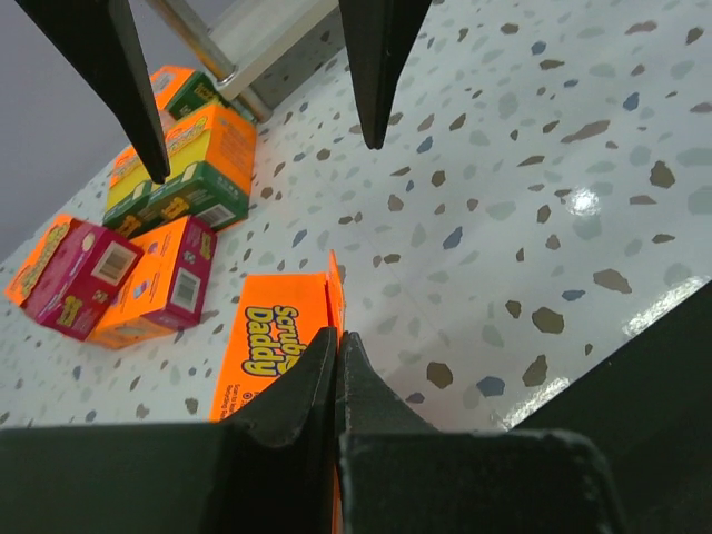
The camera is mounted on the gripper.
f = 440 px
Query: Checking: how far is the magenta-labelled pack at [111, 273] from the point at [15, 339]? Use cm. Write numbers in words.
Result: thirty centimetres
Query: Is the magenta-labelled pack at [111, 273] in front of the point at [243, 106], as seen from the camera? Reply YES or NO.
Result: YES
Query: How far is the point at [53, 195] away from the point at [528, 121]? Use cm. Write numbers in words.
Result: seventy-six centimetres
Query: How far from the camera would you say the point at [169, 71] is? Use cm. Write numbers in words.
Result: fifty-five centimetres
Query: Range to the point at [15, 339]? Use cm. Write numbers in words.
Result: fifty-eight centimetres
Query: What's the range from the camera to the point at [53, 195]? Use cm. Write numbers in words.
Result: seventy-three centimetres
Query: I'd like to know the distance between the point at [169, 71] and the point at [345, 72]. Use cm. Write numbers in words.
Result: twenty-four centimetres
